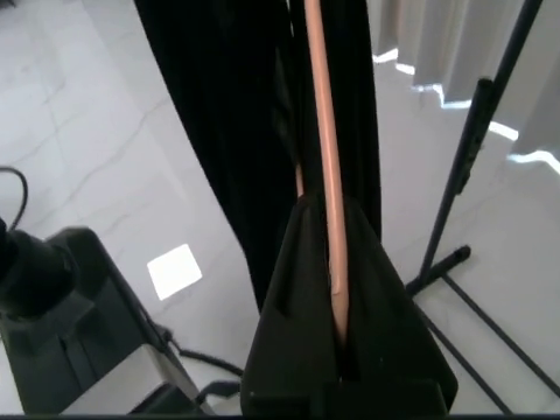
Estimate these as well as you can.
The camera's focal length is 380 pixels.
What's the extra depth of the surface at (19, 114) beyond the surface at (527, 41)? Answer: 2.6 feet
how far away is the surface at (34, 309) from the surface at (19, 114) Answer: 6.3 feet
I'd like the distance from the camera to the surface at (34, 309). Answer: 1.4 feet
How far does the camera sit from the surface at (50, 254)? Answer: 1.4 feet
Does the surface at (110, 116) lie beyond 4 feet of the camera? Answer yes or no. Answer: yes
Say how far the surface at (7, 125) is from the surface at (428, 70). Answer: 6.6 feet
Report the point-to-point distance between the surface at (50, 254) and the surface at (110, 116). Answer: 5.1 feet
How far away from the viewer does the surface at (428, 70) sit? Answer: 5.1 feet
